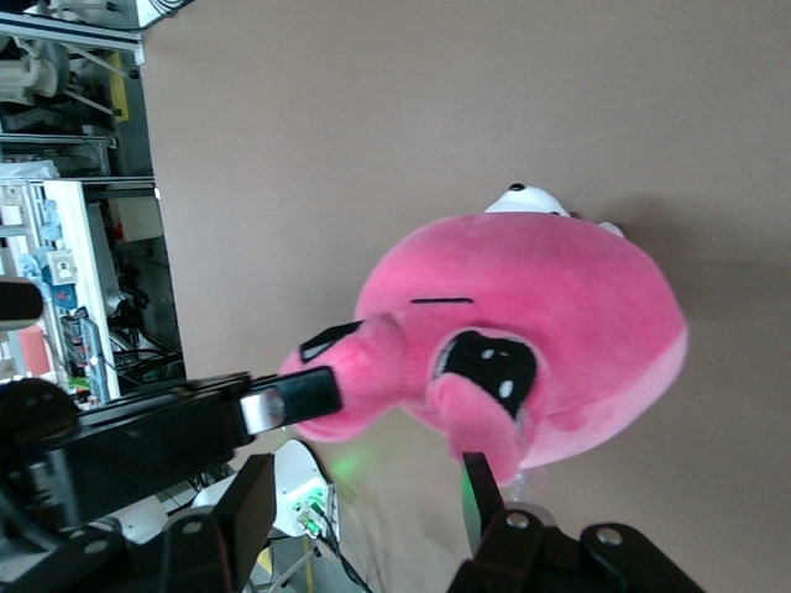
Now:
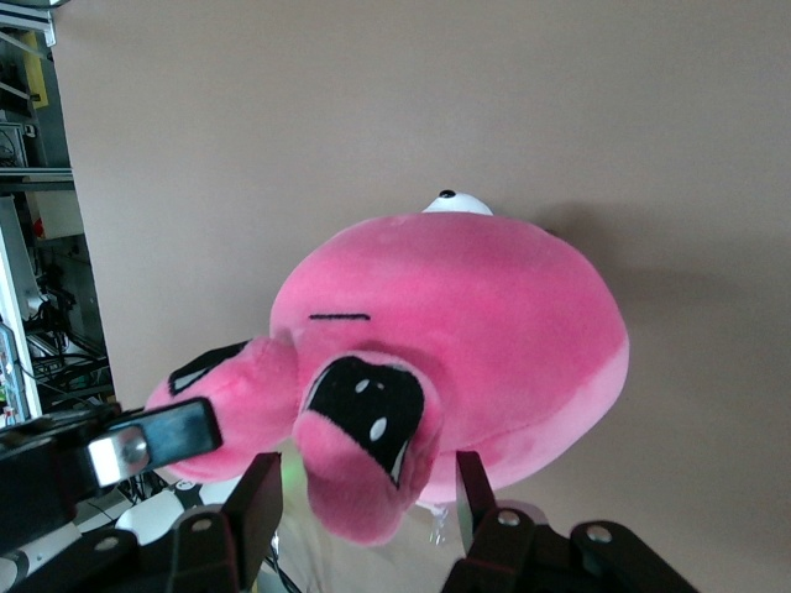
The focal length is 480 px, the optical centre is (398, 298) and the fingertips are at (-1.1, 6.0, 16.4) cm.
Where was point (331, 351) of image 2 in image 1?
[440, 329]
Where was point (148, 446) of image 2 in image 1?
[285, 405]
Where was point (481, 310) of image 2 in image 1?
[571, 295]
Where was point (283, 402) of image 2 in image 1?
[395, 373]
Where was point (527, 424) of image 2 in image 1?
[609, 393]
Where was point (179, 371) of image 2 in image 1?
[307, 343]
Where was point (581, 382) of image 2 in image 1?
[653, 358]
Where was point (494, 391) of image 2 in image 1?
[585, 363]
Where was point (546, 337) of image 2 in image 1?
[625, 320]
